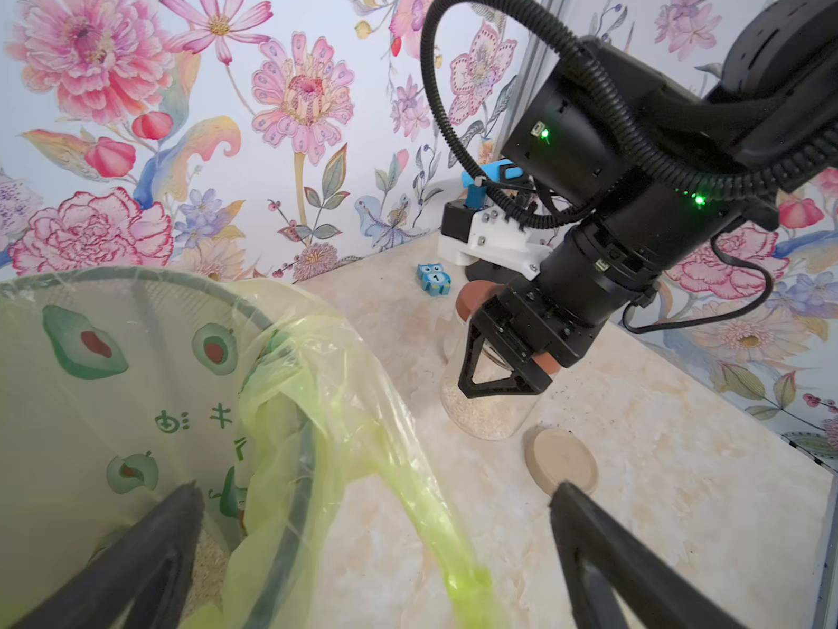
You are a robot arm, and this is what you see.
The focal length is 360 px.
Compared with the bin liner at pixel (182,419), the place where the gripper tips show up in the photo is lower.
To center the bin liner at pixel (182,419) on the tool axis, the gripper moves 144 millimeters left and 102 millimeters down.
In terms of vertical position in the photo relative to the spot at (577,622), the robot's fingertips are further up.
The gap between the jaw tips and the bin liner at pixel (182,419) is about 223 millimeters.
